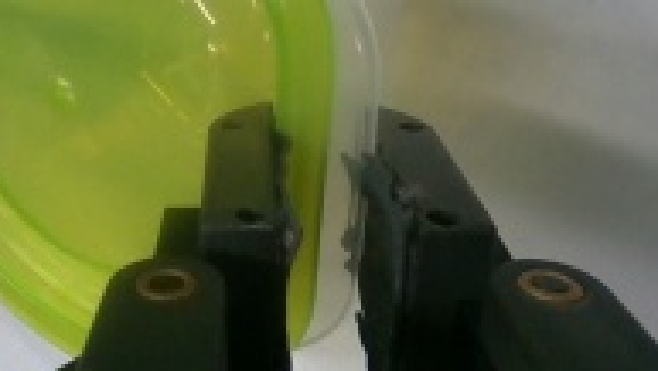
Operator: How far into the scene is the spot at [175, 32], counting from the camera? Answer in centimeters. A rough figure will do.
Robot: around 12 cm
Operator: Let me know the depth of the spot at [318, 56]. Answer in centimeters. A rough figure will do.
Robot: around 10 cm
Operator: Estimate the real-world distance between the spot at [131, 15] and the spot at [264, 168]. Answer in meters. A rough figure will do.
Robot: around 0.05 m
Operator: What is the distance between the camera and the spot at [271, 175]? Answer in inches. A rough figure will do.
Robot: around 3 in
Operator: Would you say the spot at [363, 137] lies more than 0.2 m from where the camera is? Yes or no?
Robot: no
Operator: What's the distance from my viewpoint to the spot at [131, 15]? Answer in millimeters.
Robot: around 121 mm
